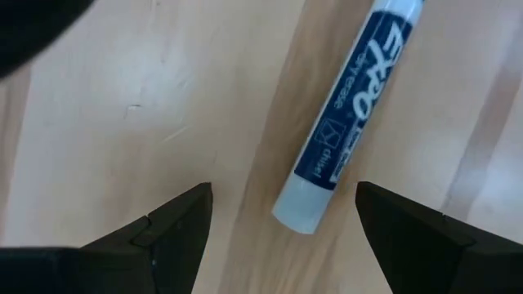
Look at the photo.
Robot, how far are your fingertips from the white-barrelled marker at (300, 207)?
0.7 centimetres.
